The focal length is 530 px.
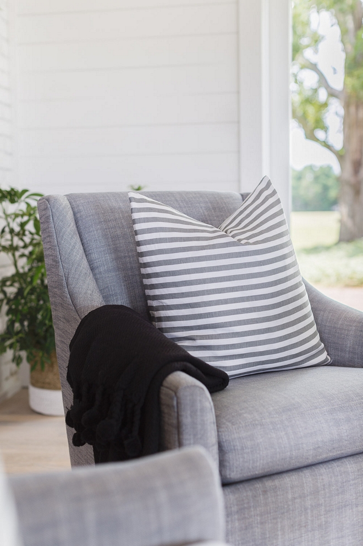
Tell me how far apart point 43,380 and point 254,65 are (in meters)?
1.75

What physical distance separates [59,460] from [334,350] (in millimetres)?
1103

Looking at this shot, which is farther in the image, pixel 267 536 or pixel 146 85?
pixel 146 85

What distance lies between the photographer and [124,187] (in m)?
2.62

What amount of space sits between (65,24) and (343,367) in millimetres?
2131

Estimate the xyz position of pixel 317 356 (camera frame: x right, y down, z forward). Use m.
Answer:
(0.34, 0.20, 1.30)

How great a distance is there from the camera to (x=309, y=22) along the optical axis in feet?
8.24

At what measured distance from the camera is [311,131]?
255cm

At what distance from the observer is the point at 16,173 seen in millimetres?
2668

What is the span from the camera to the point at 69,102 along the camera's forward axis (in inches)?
102

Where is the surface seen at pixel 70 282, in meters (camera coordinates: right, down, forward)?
(-0.27, 0.02, 1.26)

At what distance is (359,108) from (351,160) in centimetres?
24

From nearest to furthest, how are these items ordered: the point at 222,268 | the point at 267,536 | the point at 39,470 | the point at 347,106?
the point at 267,536
the point at 222,268
the point at 39,470
the point at 347,106

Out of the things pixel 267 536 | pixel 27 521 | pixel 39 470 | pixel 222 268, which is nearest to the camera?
pixel 27 521

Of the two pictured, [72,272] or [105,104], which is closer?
[72,272]

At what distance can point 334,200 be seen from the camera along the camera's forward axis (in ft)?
8.23

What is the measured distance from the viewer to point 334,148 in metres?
2.50

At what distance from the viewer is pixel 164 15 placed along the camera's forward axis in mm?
2496

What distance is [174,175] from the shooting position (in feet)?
8.48

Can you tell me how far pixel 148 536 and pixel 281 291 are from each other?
2.88 ft

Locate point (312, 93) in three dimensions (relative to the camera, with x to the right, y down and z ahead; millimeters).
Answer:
(628, -860, 2533)

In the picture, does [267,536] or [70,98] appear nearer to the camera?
[267,536]

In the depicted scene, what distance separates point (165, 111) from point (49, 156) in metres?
0.63
